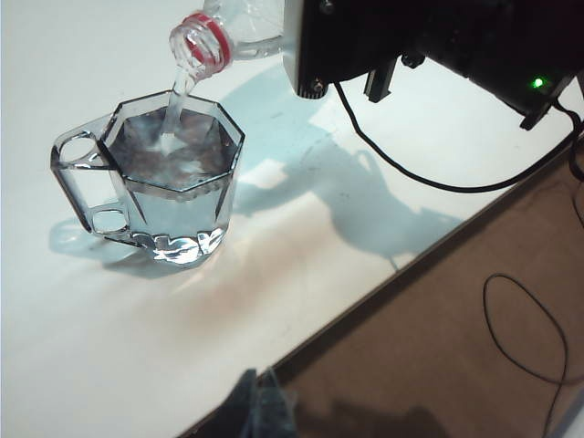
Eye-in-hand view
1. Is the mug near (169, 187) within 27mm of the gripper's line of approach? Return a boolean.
false
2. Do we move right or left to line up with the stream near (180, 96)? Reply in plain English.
Aligning the TCP with the stream near (180, 96) requires a shift to the left.
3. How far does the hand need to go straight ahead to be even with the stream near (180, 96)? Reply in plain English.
The stream near (180, 96) lies ahead of the gripper tips, along the gripper axis, by 200mm.
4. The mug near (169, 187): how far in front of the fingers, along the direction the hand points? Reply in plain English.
In the pointing direction, the distance still to close between the jaws and the mug near (169, 187) is 144mm.
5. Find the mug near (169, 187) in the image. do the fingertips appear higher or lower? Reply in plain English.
In the image, the fingertips appear lower than the mug near (169, 187).
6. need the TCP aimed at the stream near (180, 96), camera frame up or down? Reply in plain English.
Pointing the TCP at the stream near (180, 96) means moving it in the image up.
